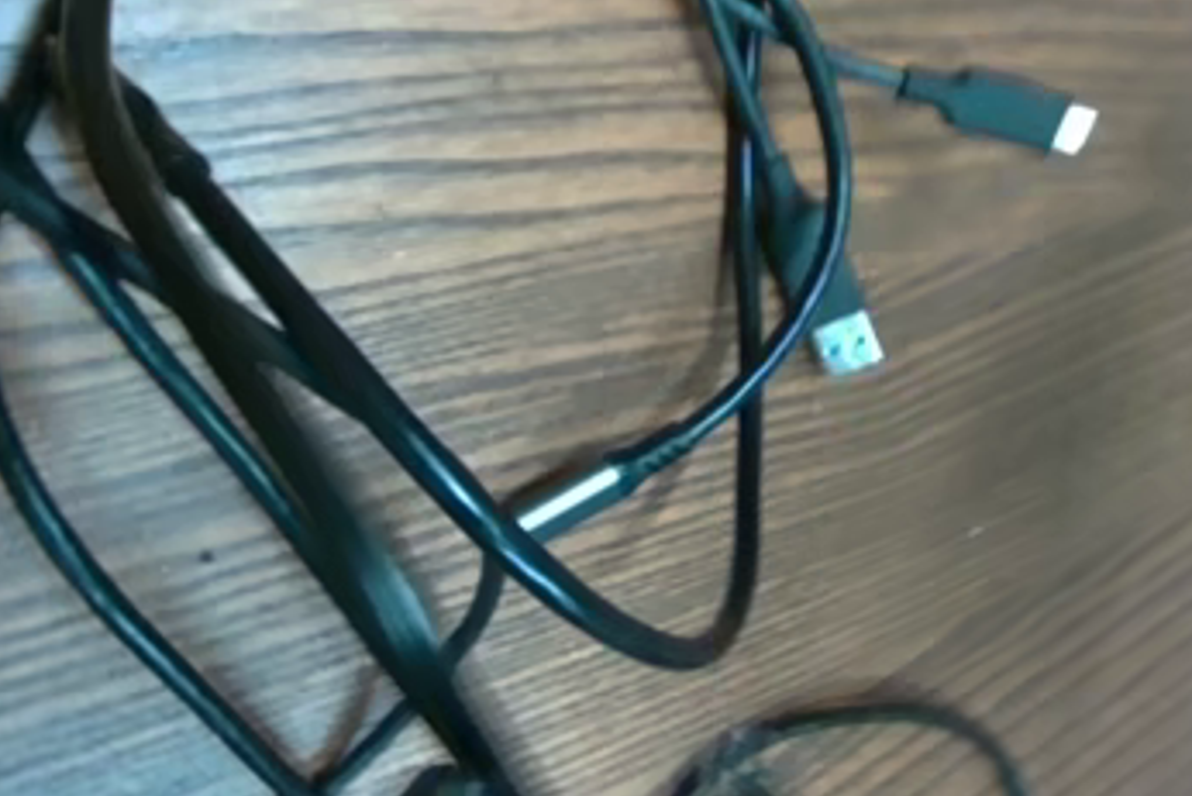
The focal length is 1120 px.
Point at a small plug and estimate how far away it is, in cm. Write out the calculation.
Pixel: (997, 105)
Endpoints: (899, 82), (1090, 130)
Span in pixels = sqrt((1090 - 899)**2 + (130 - 82)**2) = 197 px
Physical span ~ 4.4 cm
Distance from the camera = focal length * physical span / span in pixels = 1120 * 4.4 / 197 = 25.0 cm
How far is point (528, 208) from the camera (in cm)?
20.8
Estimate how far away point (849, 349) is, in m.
0.242
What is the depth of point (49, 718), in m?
0.176
